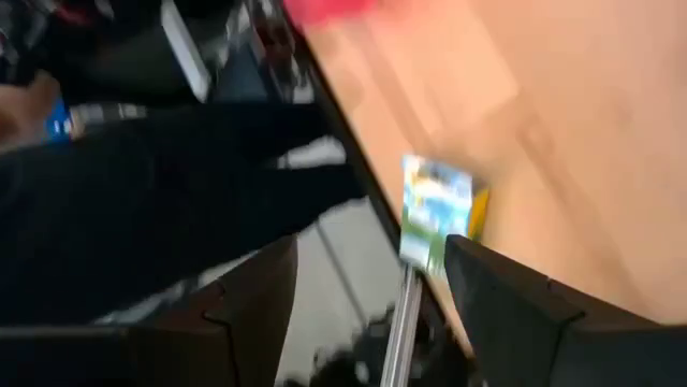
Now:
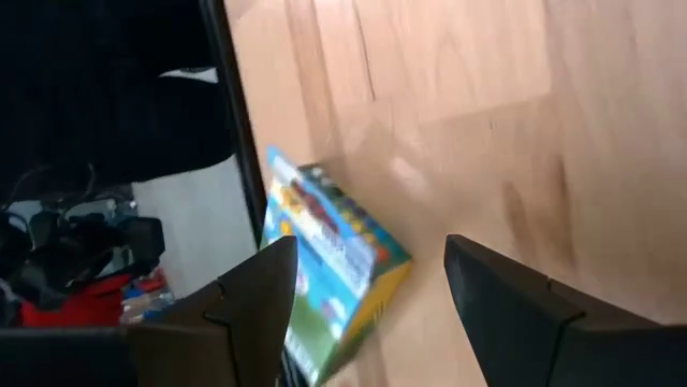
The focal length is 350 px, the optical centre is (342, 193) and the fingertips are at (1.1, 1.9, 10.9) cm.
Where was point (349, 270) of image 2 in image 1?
[459, 199]
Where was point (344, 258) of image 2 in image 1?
[454, 195]
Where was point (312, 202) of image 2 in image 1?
[432, 173]
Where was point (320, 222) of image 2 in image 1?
[438, 182]
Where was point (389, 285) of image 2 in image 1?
[482, 202]
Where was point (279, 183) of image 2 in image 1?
[409, 175]
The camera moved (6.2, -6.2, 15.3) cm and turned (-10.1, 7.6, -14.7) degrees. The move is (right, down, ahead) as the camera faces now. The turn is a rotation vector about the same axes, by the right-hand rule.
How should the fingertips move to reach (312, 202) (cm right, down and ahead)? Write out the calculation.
In image 1: (432, 173)
Lens distortion: small
Corrected for the turn = (432, 173) rotated by (10.1, -7.6, 14.7) degrees = (396, 130)
Parallax in x = 396 - 312 = 84 px
Pixels from centre = 396 - 342 = 54 px
Depth = (focal length · move right - pixels from centre · move ahead) / parallax = (350 · 6.2 - 54 · 15.3) / 84 = (2170 - 826.2) / 84 = 1343.8 / 84 = 16.0 cm
Right of the camera = (x - centre x) · depth / focal length = (312 - 342) · 16.0 / 350 = -1.4 cm
Down from the camera = (y - centre y) · depth / focal length = (202 - 193) · 16.0 / 350 = 0.4 cm
From the fingertips = (right, down, depth) - fingertips = (-1.4, 0.4, 16.0) - (1.1, 1.9, 10.9) = (-2.5, -1.5, 5.1) cm
Between the fingers? no
